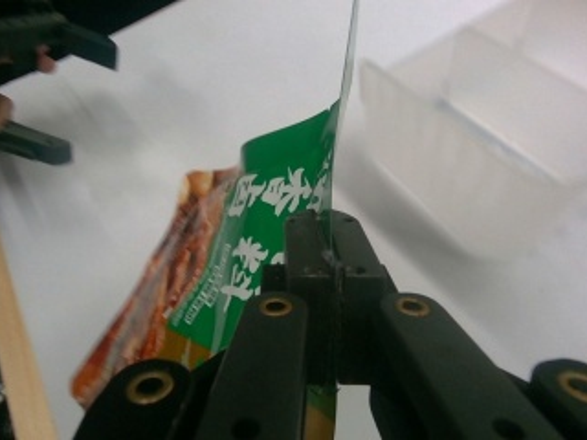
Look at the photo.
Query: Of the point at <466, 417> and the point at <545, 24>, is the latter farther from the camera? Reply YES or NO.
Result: YES
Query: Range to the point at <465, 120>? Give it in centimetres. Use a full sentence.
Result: The distance from the camera to the point at <465, 120> is 30.2 centimeters.
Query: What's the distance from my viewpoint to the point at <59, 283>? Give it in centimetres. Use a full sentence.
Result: In camera coordinates, the point at <59, 283> has a depth of 27.5 centimeters.
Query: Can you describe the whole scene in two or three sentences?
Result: A black gripper holds a shiny packet with a green section, white characters and a picture of brown food above a white surface. A translucent white plastic container with compartments sits on the right. Another dark gripper-like tool reaches in at the upper left, and a strip of light wood runs along the left edge.
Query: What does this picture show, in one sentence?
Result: It shows a black gripper pinching the edge of a green and brown food packet over a white surface.
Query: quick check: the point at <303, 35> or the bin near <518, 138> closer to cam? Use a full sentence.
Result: Looking at the point at <303, 35> and the bin near <518, 138>, what sits nearer the lens is the bin near <518, 138>.
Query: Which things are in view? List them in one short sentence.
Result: In view are a black gripper, a food packet, a translucent plastic container, another dark two-pronged tool and a strip of light wood.
